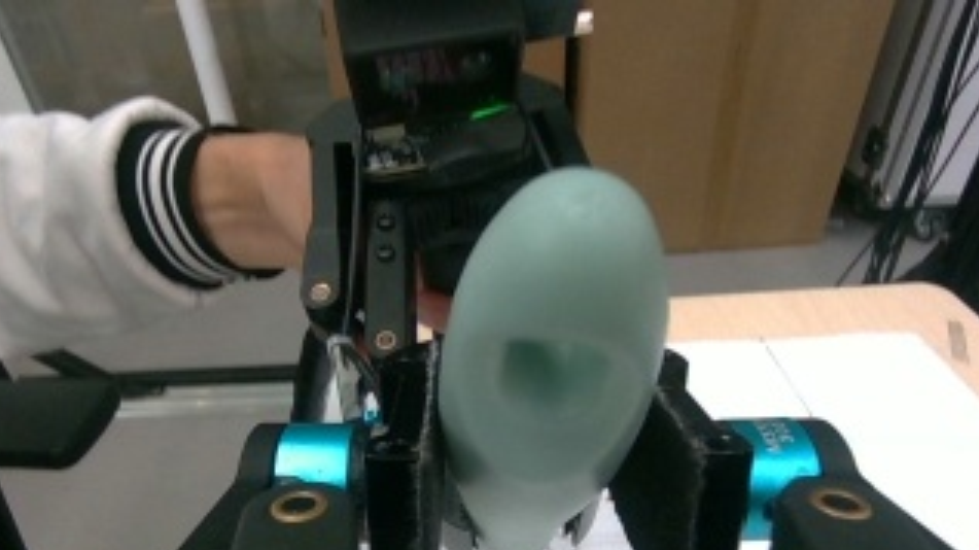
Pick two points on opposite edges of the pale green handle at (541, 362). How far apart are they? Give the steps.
Physical size ≈ 2.5 cm
Edge pixels: (445, 342), (653, 387)
Size in the image = sqrt((653 - 445)^2 + (387 - 342)^2) = 213 px
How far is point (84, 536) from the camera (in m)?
1.296
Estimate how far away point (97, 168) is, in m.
0.295
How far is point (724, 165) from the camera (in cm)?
186.2
